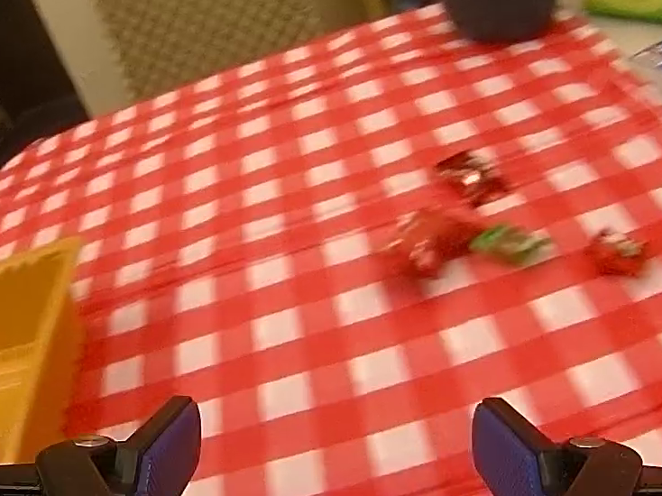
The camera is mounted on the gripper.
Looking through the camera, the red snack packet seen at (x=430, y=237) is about 41 cm away.
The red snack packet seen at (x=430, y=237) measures 4 cm across.
